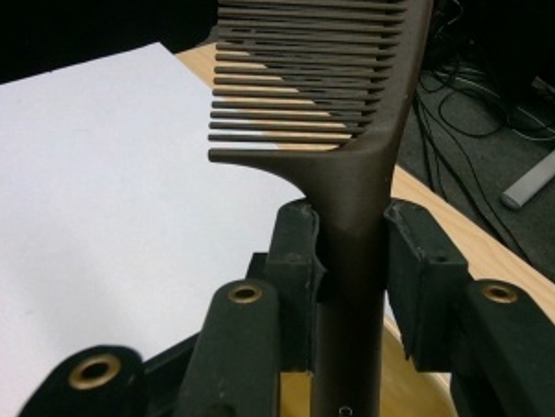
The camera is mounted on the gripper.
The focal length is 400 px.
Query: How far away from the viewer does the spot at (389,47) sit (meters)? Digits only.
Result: 0.094
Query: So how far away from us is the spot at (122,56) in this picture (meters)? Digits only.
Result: 0.459
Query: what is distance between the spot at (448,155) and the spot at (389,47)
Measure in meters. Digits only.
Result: 1.412
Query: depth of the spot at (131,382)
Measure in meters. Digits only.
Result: 0.059
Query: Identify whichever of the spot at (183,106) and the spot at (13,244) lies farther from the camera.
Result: spot at (183,106)
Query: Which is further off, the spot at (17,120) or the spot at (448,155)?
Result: spot at (448,155)
